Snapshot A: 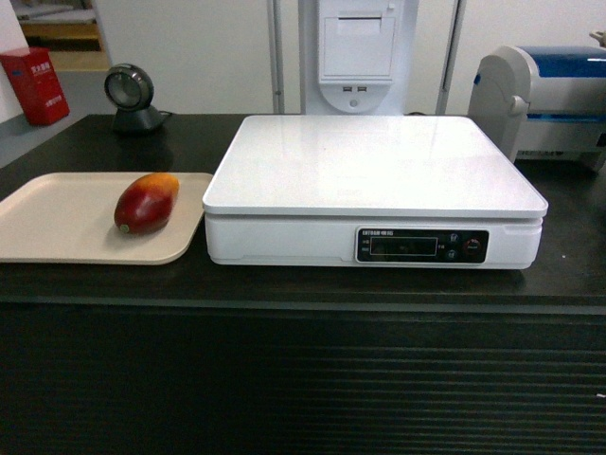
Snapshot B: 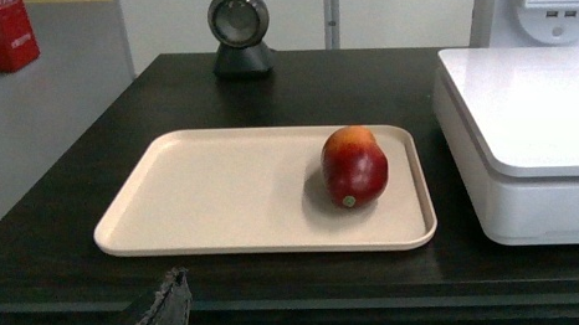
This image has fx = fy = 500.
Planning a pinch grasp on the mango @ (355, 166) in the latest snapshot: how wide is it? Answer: 62 millimeters
